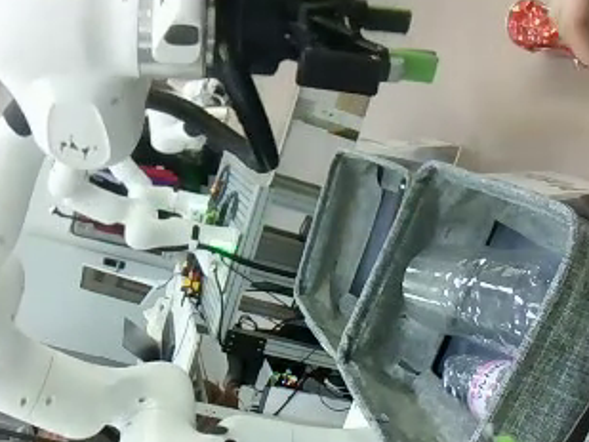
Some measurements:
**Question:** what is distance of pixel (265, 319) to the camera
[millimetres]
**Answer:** Looks like 2572 millimetres.

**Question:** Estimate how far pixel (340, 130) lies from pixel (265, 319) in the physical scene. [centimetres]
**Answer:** Roughly 75.4 centimetres in a straight line.

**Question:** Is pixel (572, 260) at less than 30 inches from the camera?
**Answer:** yes

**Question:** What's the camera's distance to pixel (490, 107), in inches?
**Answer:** Roughly 28.7 inches from the viewpoint.

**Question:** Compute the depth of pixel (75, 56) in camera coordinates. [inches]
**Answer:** 18.5 inches.

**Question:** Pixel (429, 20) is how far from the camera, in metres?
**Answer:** Roughly 0.957 metres from the viewpoint.

